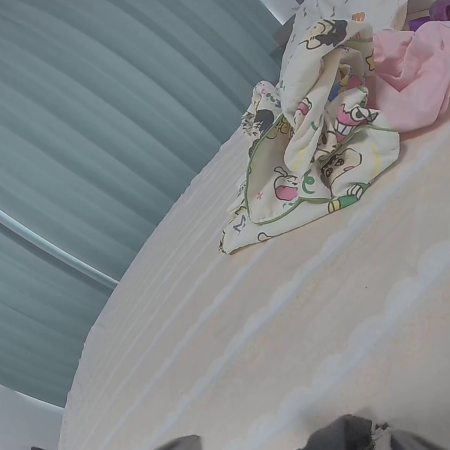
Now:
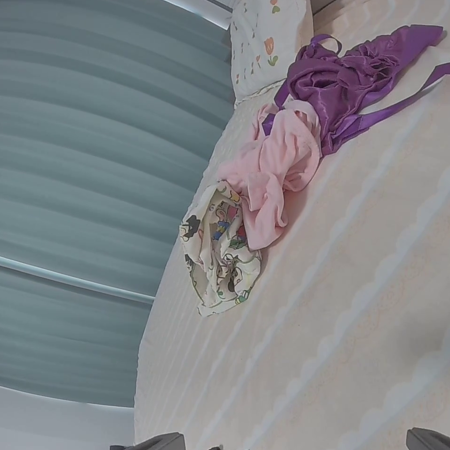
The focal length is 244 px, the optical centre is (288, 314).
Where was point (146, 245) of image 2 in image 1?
[128, 221]
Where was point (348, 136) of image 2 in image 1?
out of view
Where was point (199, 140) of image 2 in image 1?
[219, 122]
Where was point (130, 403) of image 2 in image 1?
[61, 401]
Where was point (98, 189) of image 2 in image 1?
[96, 141]
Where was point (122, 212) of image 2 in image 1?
[113, 174]
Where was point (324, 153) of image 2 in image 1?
out of view
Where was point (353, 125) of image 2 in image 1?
out of view
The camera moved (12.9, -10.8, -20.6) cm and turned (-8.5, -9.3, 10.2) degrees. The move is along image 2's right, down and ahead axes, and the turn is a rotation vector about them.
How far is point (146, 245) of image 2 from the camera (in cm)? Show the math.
Same point in image 1: (128, 221)
Lens distortion: too large to triangulate
Depth: about 146.4 cm
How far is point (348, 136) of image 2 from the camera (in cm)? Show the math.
Same point in image 1: out of view, so can't triangulate
Depth: about 25.1 cm
